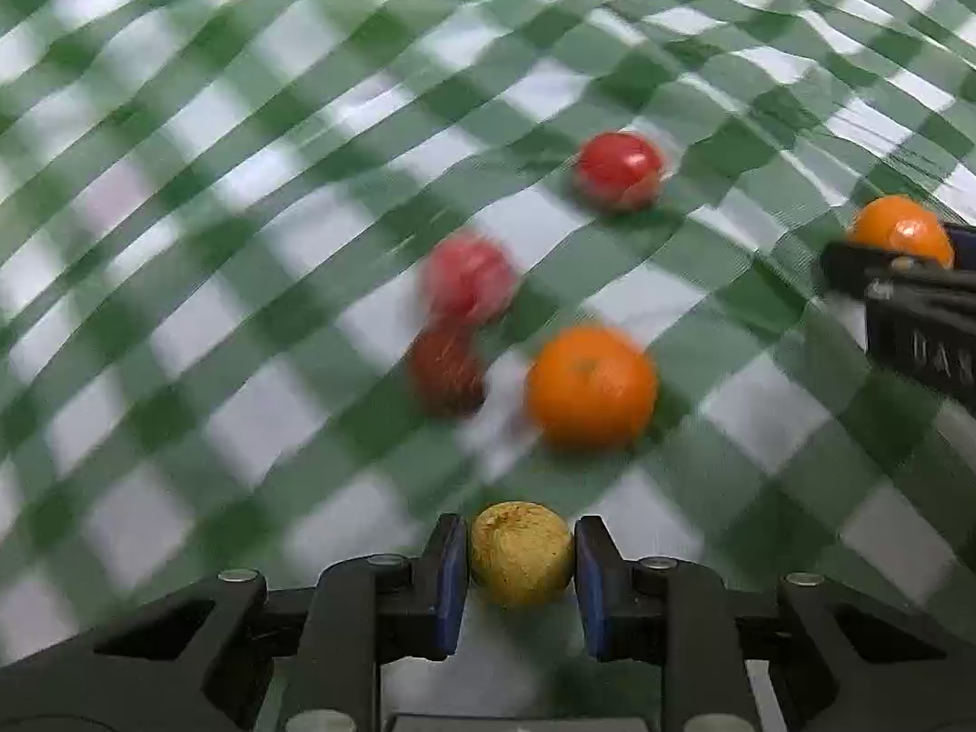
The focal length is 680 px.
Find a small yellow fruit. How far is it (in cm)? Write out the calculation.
Position in the image: (522, 546)
Edge pixels: (521, 501), (521, 604)
Span in pixels = 604 - 501 = 103 px
Physical span: about 2.2 cm
Depth = focal length * physical span / span in pixels = 680 * 2.2 / 103 = 14.5 cm
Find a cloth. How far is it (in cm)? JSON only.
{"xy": [178, 49], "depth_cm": 28.8}
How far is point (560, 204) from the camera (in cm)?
25.4
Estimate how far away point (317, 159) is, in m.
0.281
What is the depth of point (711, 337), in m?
0.211
